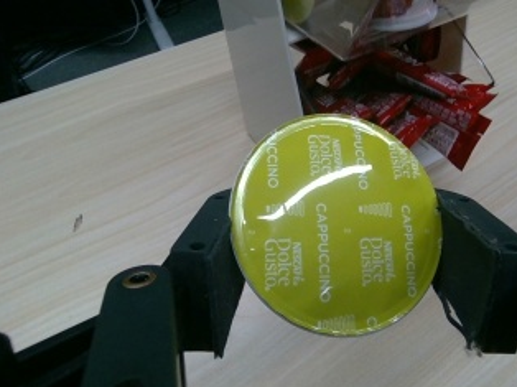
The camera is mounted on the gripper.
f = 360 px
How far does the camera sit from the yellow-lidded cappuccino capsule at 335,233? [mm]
83mm
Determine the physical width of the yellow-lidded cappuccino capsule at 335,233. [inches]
2.0in
